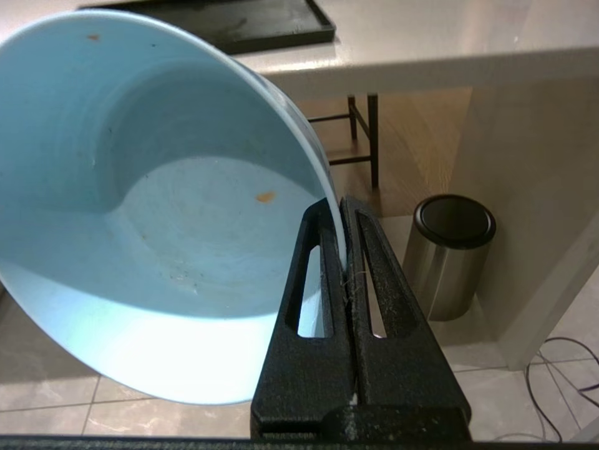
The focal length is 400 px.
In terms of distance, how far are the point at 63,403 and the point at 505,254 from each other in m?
1.233

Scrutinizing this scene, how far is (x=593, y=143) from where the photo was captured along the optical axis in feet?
2.262

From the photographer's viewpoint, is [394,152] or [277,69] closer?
[277,69]

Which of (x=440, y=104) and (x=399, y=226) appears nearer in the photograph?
(x=399, y=226)

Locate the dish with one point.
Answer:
(141, 206)

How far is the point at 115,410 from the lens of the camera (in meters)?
1.047

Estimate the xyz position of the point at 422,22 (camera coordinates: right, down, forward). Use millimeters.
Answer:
(172, -283, 558)

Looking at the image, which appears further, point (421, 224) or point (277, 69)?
point (421, 224)

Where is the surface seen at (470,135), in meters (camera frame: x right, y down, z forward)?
(0.498, -0.260, 1.158)

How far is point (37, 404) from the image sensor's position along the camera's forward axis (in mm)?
1072

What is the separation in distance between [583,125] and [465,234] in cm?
36.4

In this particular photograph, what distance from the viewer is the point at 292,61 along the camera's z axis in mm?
481

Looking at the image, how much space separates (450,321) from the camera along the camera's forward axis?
1171mm

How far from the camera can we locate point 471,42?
1.616 ft

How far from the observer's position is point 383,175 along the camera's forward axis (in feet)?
5.625

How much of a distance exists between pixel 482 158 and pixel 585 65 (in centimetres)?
64.6

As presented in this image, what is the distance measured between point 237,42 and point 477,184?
88.4cm

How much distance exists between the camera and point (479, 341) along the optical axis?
1.120m
